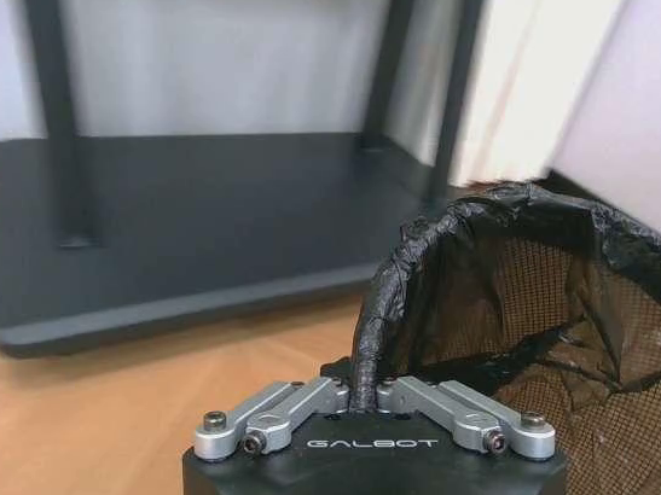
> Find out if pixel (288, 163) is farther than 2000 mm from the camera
no
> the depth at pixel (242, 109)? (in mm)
Its depth is about 899 mm.
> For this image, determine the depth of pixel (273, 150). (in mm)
Pixel (273, 150) sits about 862 mm away.
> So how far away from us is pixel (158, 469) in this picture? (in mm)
Its depth is about 432 mm.
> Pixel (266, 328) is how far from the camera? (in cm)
Roughly 61.0 cm.
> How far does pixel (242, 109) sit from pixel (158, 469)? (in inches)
~25.9 in
